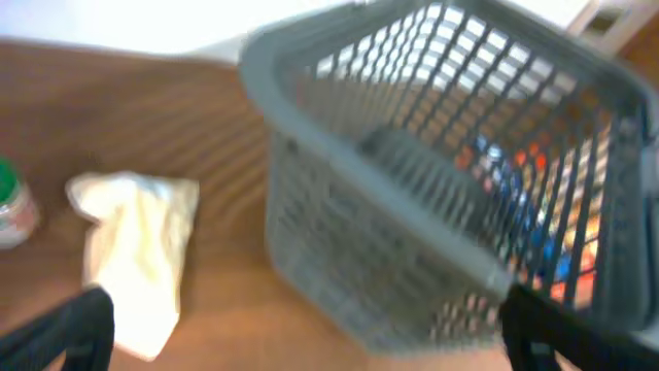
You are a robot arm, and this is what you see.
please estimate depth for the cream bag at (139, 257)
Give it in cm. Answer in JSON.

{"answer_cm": 33.0}

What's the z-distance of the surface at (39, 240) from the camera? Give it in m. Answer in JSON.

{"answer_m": 0.362}

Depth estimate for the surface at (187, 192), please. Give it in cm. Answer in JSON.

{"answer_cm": 43.6}

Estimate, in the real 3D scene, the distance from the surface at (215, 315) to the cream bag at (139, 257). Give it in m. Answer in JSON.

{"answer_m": 0.104}

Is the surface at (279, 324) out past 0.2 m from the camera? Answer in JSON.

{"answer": true}

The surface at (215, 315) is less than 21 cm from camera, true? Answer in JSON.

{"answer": false}

